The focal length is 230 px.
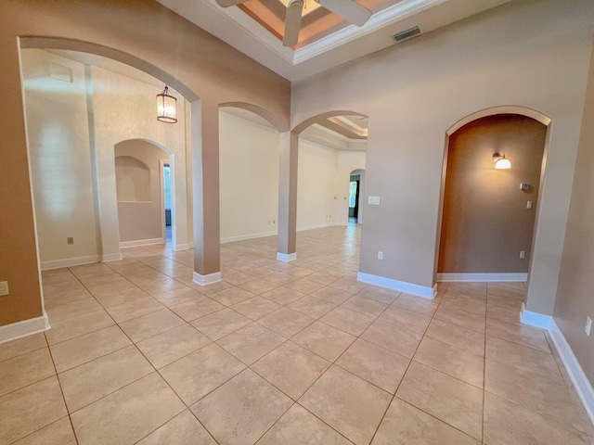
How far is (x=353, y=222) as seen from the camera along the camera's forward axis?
1207 cm

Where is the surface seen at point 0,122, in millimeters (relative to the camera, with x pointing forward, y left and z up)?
(1921, 2448, 824)

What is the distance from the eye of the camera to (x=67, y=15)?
6.93ft

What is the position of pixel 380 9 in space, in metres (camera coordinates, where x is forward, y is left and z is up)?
(2.75, -0.99, 2.52)

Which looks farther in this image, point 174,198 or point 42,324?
point 174,198

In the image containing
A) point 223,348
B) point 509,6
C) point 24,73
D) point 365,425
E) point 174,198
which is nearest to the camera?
point 365,425

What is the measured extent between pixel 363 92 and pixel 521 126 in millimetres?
2410

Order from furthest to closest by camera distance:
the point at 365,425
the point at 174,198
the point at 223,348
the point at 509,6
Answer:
the point at 174,198
the point at 509,6
the point at 223,348
the point at 365,425

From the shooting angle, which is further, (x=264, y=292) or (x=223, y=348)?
(x=264, y=292)

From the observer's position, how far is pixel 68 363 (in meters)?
1.81

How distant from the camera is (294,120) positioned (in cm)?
440

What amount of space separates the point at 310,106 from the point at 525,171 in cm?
356

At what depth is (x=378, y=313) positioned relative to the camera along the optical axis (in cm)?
273

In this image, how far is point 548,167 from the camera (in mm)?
2393

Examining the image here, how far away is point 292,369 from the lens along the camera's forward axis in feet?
5.95

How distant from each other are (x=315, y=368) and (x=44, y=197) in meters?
4.96

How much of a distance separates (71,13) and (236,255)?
407cm

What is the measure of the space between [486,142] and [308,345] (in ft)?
12.9

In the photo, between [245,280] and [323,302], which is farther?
[245,280]

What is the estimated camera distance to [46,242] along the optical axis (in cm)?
391

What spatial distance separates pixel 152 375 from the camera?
67.6 inches

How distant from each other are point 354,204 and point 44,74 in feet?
43.0

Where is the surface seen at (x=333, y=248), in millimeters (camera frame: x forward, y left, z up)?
(6059, -955, -689)
